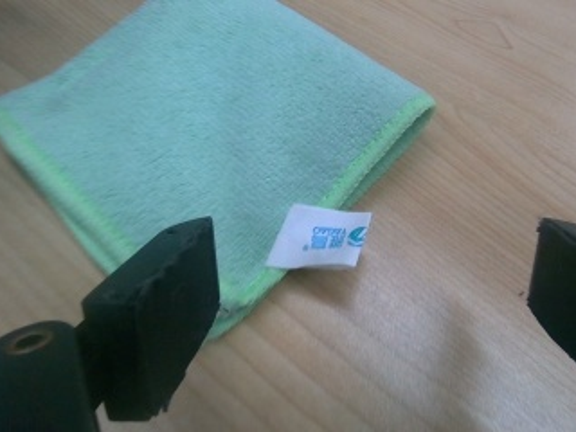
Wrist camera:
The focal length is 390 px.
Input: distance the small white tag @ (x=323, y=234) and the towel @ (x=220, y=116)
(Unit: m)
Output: 0.066
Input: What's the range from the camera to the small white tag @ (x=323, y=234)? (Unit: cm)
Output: 12.7
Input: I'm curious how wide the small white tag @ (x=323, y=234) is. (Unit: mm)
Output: 19
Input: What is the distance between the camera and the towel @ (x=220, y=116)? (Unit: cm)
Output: 15.2
